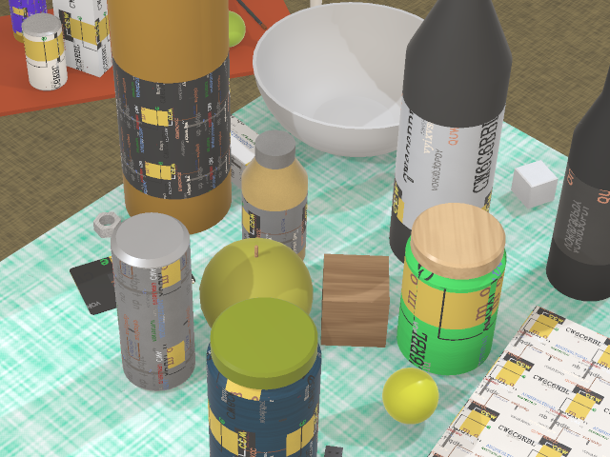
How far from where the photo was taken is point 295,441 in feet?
2.897

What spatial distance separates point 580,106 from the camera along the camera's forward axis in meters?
2.446

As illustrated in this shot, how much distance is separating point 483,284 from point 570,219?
120 millimetres

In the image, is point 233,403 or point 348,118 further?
point 348,118

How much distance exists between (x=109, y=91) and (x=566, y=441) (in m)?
1.607

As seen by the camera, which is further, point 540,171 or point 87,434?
point 540,171

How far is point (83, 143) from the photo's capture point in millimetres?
2343

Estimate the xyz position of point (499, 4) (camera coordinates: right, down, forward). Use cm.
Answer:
(36.9, -42.5, 266.4)

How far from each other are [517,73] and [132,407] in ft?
5.371

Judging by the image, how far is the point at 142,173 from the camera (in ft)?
3.586

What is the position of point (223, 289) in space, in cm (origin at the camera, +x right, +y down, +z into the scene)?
(-5.8, 4.4, 99.9)

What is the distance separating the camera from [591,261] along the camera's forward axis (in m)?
1.059

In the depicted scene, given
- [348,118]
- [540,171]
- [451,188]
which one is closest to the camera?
[451,188]

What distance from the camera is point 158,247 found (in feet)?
3.053

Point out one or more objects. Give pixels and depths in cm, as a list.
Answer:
- bowl [337, 75]: 126.7 cm
- cube [355, 300]: 101.8 cm

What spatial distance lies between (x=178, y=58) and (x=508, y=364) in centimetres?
32.2

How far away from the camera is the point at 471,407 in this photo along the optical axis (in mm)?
976

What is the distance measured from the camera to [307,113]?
123.8 cm
